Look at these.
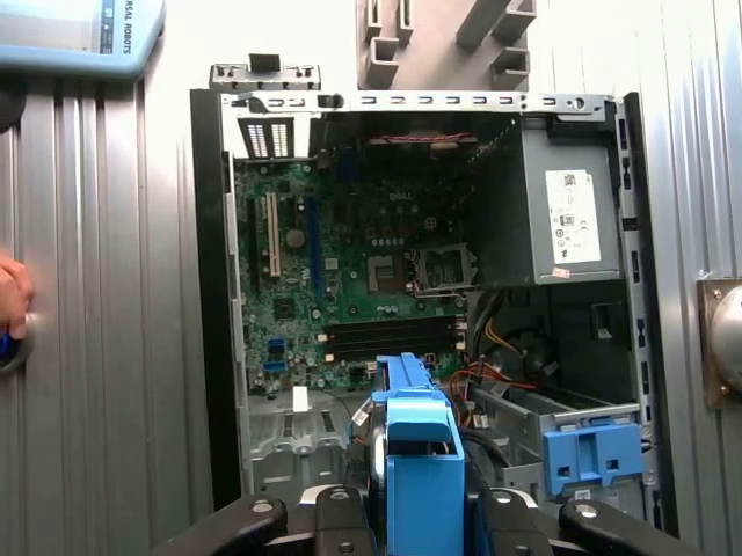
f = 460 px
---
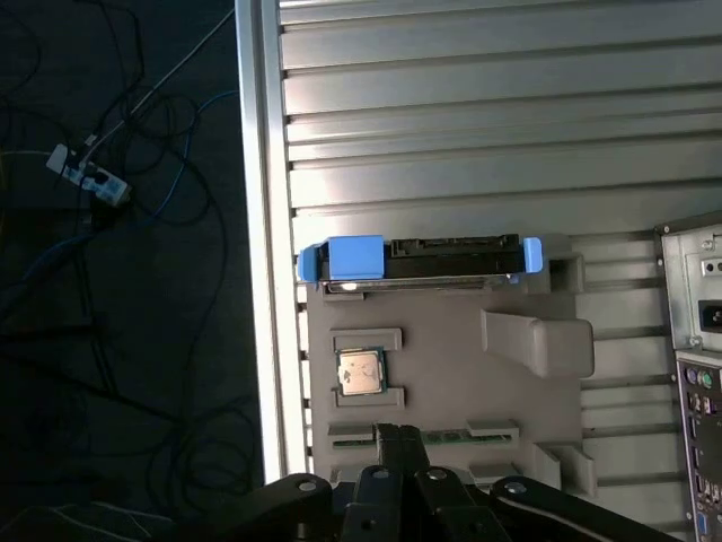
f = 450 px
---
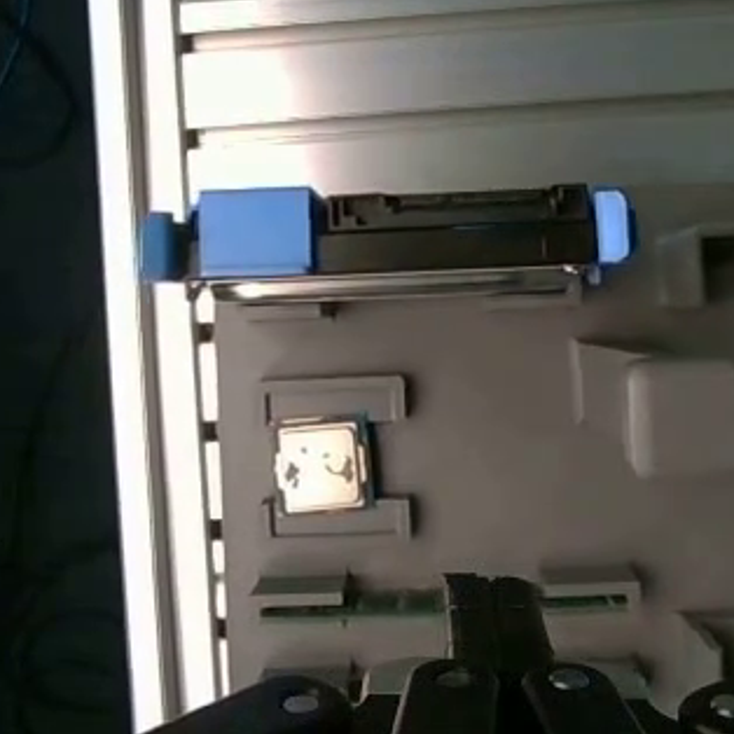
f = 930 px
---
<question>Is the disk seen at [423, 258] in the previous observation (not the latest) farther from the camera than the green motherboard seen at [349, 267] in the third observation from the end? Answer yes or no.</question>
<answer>No.</answer>
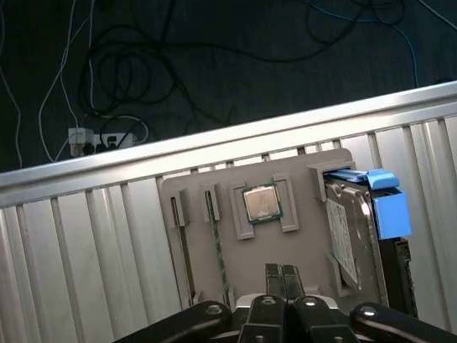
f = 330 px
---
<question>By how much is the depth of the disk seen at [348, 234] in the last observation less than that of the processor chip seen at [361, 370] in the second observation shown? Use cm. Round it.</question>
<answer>9cm.</answer>
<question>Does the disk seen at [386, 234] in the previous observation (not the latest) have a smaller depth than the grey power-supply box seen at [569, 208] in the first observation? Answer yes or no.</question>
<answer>Yes.</answer>
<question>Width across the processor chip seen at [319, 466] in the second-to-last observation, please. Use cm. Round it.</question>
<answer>4cm.</answer>
